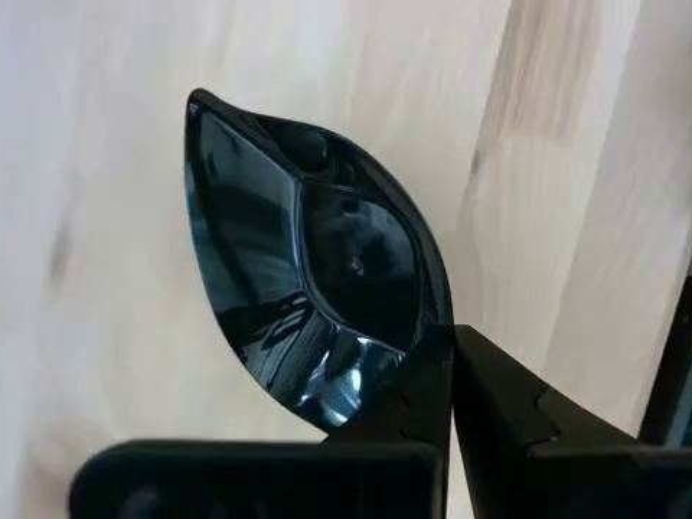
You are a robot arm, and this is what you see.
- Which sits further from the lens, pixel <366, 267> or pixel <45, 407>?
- pixel <45, 407>
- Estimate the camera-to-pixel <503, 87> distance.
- 16.8 centimetres
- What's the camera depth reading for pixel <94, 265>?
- 17.6 centimetres
